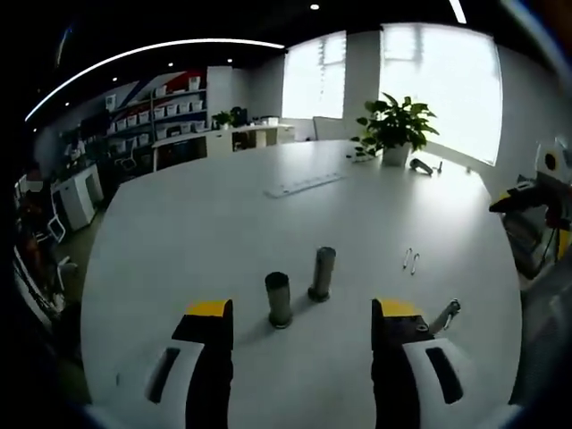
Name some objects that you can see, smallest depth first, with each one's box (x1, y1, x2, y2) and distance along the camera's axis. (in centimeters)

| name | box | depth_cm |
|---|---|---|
| black cylindrical object | [265, 272, 292, 329] | 14.3 |
| black cylindrical object | [308, 247, 336, 302] | 19.3 |
| green potted plant | [351, 93, 439, 167] | 71.1 |
| white cabinet | [206, 130, 233, 157] | 241.6 |
| green potted plant | [213, 111, 233, 130] | 261.9 |
| white storage bin | [154, 106, 165, 119] | 302.6 |
| white storage bin | [189, 76, 200, 91] | 319.0 |
| white storage bin | [166, 104, 177, 116] | 319.5 |
| white storage bin | [179, 102, 190, 114] | 338.6 |
| white storage bin | [191, 100, 203, 112] | 358.1 |
| white storage bin | [181, 122, 192, 134] | 368.3 |

